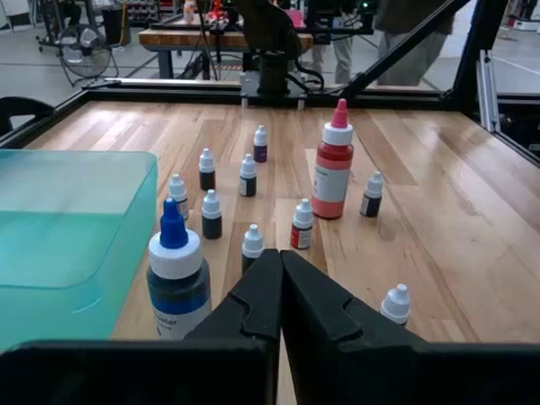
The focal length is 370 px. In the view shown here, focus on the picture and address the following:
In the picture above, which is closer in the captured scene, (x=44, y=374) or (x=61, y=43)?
(x=44, y=374)

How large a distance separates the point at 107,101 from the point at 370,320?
0.77m

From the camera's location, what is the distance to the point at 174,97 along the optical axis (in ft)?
2.38

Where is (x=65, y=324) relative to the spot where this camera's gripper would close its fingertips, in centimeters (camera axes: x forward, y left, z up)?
(10.1, 12.7, -5.3)

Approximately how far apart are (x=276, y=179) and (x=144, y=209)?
7.35 inches

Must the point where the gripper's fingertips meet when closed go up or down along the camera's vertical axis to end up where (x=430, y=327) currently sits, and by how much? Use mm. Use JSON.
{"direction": "down", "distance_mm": 73}

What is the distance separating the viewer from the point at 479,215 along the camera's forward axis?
1.336 feet

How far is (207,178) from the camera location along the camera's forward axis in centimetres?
41.9

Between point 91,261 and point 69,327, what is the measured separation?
110mm

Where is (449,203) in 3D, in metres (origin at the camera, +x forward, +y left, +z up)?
(0.426, -0.205, -0.001)

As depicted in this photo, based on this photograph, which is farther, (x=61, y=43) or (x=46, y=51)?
(x=46, y=51)

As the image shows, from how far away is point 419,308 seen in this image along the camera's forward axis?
0.29 meters

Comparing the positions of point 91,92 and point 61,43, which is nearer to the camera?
point 91,92

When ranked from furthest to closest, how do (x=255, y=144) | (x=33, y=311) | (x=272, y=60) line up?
(x=272, y=60) → (x=255, y=144) → (x=33, y=311)

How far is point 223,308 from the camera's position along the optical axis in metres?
0.07

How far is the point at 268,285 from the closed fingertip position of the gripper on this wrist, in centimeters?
3.0

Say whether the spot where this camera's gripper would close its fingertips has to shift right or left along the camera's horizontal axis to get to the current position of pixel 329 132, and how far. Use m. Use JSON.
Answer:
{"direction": "right", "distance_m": 0.050}

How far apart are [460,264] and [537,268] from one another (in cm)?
6.8

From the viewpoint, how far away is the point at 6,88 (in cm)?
311.0

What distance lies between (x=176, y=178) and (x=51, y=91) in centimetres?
343.1

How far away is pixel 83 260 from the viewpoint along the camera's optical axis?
1.031ft

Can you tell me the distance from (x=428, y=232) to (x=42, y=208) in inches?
15.85

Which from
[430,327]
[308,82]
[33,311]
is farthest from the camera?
[308,82]

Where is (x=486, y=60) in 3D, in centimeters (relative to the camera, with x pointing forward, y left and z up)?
(67.4, -38.9, 25.6)

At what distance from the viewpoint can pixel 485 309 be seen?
29.3cm

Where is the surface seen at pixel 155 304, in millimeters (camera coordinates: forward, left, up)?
(193, 62, -55)

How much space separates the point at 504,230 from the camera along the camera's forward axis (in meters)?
0.39
